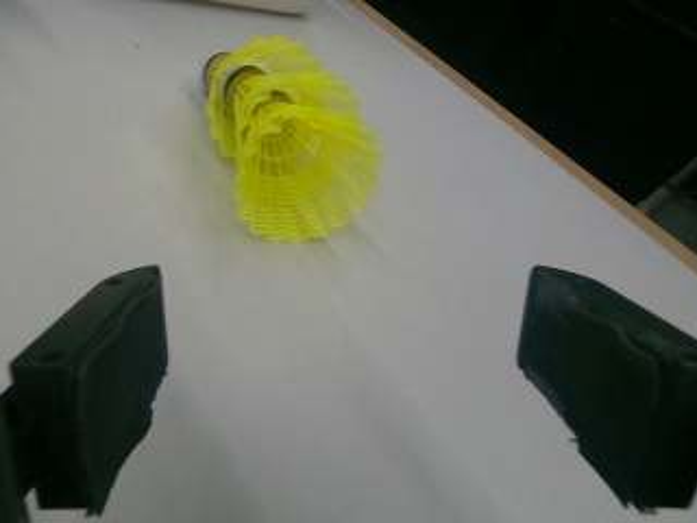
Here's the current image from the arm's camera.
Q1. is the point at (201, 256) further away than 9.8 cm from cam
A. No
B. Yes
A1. B

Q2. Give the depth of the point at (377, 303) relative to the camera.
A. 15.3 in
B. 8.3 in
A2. B

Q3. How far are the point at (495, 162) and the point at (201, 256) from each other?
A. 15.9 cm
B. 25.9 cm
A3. B

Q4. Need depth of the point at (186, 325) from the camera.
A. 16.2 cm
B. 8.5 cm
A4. A

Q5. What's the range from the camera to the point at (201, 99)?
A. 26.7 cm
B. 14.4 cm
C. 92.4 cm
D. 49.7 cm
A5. A

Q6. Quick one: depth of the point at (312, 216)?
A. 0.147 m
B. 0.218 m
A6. B

